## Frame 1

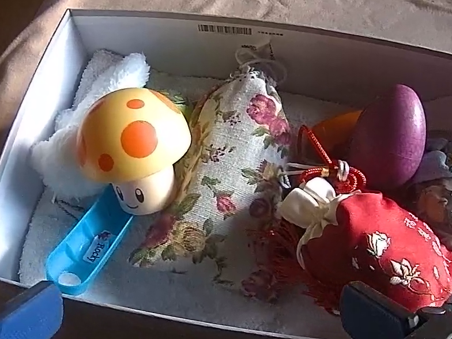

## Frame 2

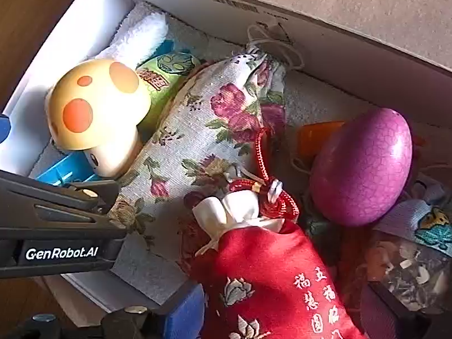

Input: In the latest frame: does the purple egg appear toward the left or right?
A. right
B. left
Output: A
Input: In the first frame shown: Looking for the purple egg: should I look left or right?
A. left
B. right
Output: B
